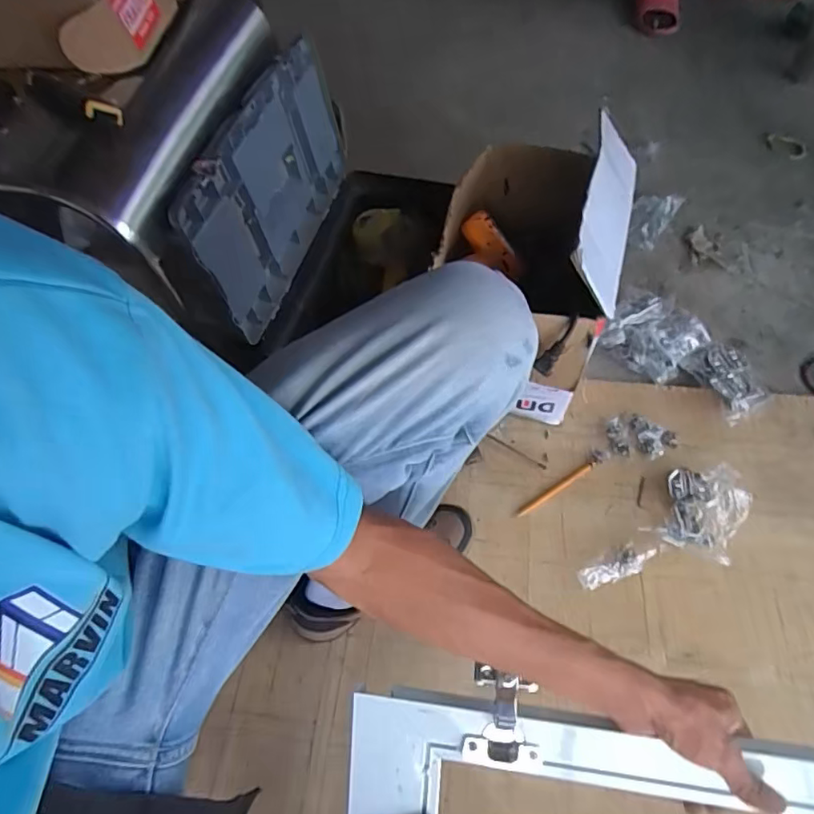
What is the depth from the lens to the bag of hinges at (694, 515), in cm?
73.4
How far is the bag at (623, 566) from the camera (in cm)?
70.5
